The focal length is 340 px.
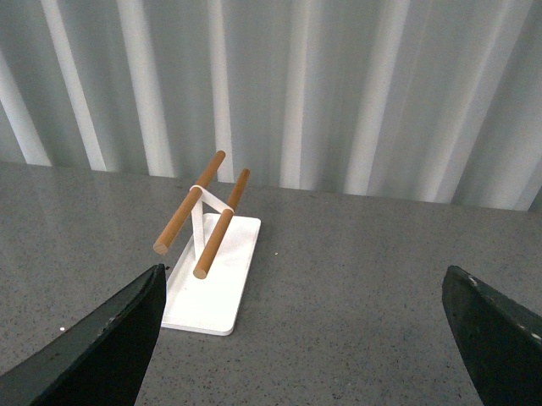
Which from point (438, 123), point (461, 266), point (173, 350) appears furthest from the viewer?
point (438, 123)

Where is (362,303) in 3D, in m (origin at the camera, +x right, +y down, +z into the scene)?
(0.127, 0.133, 0.471)

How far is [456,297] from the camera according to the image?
93 millimetres

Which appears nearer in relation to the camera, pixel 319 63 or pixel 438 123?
pixel 319 63

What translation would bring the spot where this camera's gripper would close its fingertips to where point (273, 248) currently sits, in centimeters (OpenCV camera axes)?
(-0.4, 4.6, 46.5)

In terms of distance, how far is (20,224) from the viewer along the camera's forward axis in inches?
23.32

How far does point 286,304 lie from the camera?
1.517ft

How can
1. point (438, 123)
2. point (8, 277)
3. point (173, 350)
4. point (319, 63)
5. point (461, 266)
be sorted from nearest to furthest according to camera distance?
point (173, 350) < point (8, 277) < point (461, 266) < point (319, 63) < point (438, 123)

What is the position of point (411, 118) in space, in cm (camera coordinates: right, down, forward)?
(27.3, -17.4, 65.5)

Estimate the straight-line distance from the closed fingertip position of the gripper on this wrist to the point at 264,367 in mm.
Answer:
322

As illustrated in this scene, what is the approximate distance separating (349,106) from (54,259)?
57.6 cm

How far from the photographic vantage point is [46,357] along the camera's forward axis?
0.063 m

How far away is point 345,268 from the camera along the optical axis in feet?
1.741

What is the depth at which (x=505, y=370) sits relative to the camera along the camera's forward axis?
0.077 meters

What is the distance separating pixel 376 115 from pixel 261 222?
0.974ft

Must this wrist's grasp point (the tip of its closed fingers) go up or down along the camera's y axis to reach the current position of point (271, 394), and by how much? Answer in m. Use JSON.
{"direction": "down", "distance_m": 0.176}

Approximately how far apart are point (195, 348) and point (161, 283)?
1.113 ft

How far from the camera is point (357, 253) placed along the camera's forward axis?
566 mm

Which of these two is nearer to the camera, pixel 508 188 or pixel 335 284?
pixel 335 284

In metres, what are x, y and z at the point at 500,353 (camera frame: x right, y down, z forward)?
(0.054, 0.034, 0.078)

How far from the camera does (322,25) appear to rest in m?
0.565

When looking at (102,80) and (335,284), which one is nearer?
(335,284)

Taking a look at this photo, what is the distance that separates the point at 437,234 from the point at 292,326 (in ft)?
1.166

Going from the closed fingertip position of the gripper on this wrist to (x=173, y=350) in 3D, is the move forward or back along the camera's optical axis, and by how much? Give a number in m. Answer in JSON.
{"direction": "forward", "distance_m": 0.292}

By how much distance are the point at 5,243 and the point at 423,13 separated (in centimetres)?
78.0

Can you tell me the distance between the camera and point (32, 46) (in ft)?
2.179

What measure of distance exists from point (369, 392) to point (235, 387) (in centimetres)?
14.4
